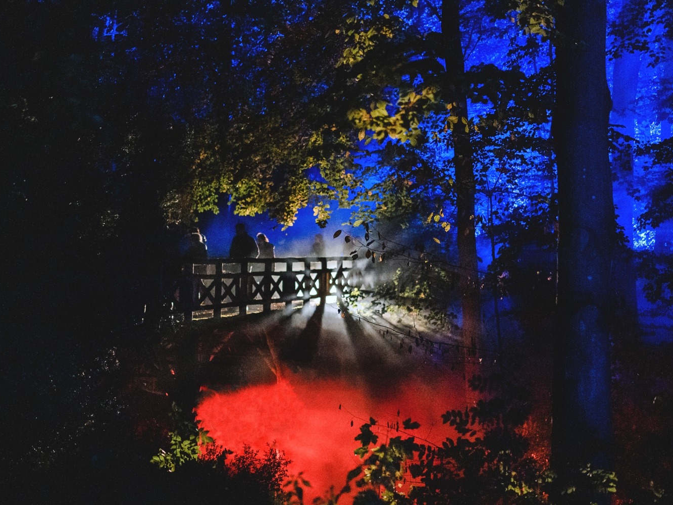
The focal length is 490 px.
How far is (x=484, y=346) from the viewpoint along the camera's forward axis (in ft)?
36.3

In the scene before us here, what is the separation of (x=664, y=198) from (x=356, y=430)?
9.02 meters

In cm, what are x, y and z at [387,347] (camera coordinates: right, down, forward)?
(147, 271, 1391)

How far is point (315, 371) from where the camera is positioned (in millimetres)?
12721

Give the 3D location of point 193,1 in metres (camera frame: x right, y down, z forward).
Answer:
(-2.37, -4.14, 8.01)

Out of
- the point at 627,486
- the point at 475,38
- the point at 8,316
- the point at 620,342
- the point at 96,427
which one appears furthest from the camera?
the point at 475,38

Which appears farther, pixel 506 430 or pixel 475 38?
pixel 475 38

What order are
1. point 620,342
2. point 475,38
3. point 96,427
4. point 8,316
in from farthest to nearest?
point 475,38 → point 620,342 → point 96,427 → point 8,316

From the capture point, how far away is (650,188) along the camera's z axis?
731 inches

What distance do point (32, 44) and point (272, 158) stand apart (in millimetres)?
3630

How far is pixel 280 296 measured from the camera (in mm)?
15675

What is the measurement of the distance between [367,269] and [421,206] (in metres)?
5.16

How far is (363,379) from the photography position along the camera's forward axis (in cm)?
1282

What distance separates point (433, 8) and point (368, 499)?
8.19 meters

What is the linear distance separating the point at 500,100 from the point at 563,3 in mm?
1188

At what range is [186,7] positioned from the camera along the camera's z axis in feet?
26.0

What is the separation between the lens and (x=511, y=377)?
800cm

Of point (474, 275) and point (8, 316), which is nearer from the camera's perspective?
point (8, 316)

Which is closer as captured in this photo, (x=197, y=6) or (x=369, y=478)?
(x=369, y=478)

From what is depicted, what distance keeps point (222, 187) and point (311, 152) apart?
439cm

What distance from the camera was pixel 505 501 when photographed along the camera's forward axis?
4613mm

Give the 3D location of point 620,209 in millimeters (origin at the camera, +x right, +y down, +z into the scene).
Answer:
(11514, -1729, 19890)

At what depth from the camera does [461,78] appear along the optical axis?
14.1 ft
